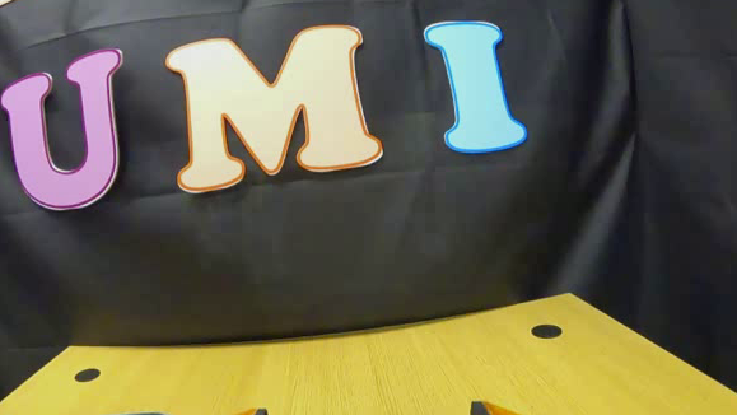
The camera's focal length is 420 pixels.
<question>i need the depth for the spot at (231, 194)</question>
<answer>~69.2 cm</answer>
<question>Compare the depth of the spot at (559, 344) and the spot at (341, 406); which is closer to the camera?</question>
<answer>the spot at (341, 406)</answer>
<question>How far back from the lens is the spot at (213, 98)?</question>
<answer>~68.4 cm</answer>
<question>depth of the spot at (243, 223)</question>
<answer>~70.0 cm</answer>
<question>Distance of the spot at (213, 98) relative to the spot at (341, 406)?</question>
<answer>~62.1 cm</answer>
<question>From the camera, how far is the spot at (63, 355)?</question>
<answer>~63.5 cm</answer>
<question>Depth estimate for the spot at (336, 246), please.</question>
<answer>~72.9 cm</answer>
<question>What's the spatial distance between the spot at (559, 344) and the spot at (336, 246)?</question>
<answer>~44.2 cm</answer>
